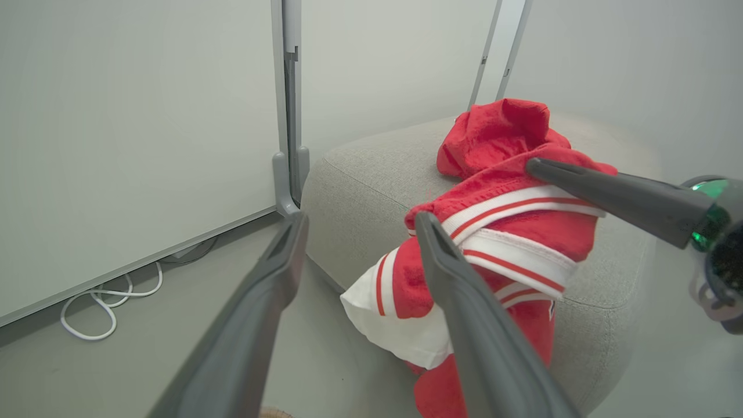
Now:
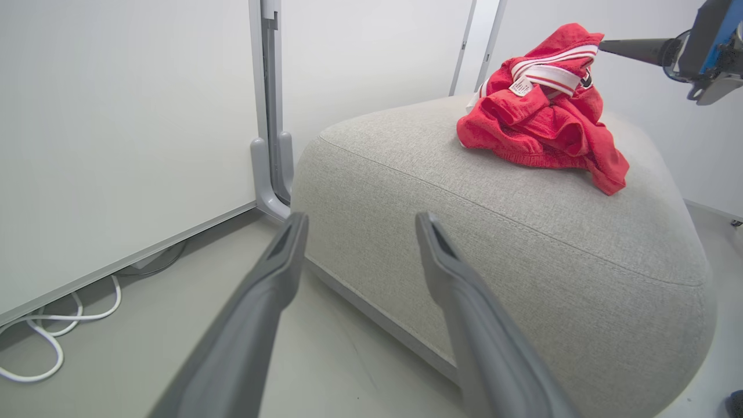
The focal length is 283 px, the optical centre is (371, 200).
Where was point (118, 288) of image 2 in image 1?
[161, 272]
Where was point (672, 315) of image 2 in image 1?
[580, 331]
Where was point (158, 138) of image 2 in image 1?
[196, 153]
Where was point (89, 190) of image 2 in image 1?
[142, 194]
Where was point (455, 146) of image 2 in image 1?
[431, 172]
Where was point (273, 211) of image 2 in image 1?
[289, 215]
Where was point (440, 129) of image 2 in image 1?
[424, 155]
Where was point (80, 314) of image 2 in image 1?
[130, 291]
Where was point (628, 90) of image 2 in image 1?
[649, 109]
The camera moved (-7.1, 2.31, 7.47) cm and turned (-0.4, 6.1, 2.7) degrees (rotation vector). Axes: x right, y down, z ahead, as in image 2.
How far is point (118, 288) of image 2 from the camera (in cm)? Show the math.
In image 1: (161, 272)
Lens distortion: too large to triangulate
Estimated depth: about 53.5 cm
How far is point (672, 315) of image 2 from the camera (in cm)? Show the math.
In image 1: (580, 331)
Lens distortion: too large to triangulate
Estimated depth: about 22.8 cm
